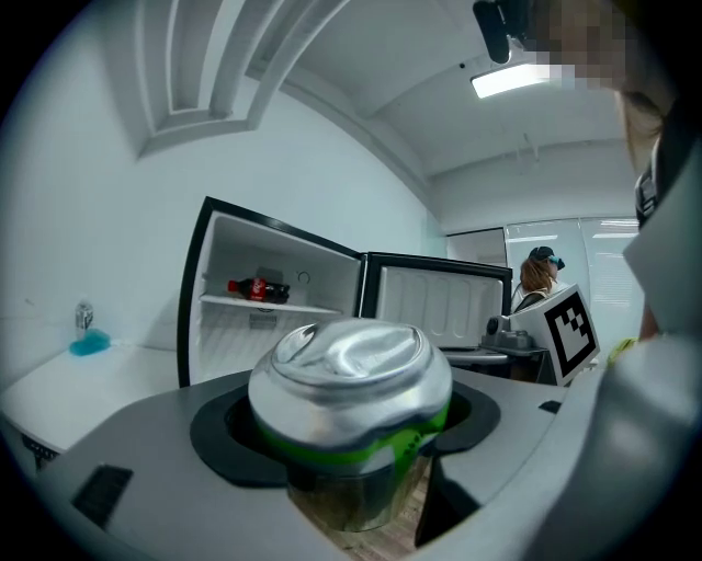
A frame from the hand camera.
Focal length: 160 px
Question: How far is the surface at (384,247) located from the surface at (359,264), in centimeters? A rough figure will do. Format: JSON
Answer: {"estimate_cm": 96}

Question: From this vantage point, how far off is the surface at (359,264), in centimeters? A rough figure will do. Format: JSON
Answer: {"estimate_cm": 47}

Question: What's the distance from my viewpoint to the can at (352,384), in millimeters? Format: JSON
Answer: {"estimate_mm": 70}

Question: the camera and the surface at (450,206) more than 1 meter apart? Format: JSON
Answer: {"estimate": true}

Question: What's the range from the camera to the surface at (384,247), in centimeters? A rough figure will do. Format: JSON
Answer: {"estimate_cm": 136}

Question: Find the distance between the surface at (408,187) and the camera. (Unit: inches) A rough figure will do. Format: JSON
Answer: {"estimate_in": 70}

